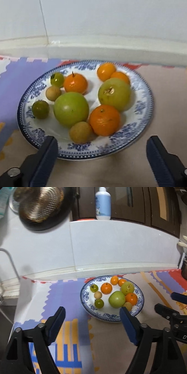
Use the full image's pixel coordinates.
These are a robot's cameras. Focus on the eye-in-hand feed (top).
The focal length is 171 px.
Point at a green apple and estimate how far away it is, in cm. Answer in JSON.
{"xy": [71, 110], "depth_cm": 21.6}
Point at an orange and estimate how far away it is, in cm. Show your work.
Location: (104, 120)
Edges: (91, 128), (119, 112)
Size in the image = √((119 − 91)² + (128 − 112)²) = 32 px
Actual size ≈ 4.1 cm
Depth = focal length × actual size ÷ size in the image = 171 × 4.1 ÷ 32 = 21.9 cm
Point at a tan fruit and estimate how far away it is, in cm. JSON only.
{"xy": [79, 132], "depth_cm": 20.5}
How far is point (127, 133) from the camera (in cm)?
21.7
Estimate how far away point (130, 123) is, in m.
0.23
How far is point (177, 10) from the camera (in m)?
0.27
